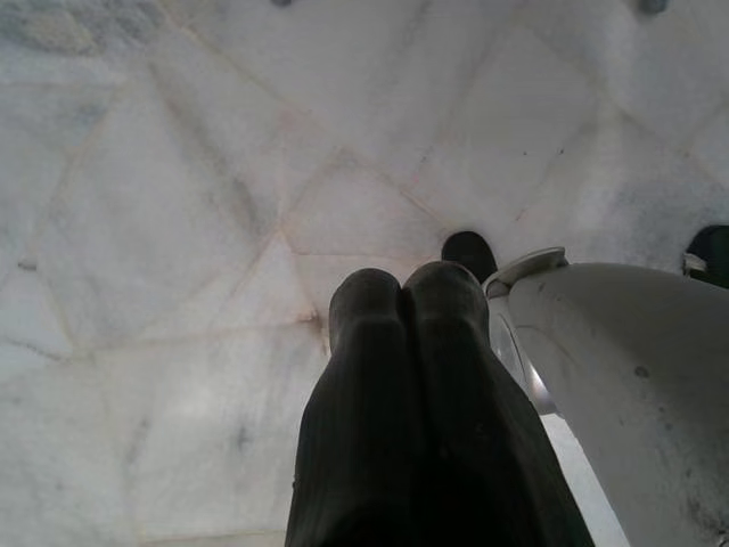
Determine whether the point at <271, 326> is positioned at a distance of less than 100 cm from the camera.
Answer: yes
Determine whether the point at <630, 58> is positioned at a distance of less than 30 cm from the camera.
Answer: no
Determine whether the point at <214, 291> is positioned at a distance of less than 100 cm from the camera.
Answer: yes
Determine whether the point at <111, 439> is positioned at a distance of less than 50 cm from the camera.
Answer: no
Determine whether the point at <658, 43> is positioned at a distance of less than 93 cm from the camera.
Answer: yes
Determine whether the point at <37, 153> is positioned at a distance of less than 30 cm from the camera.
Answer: no
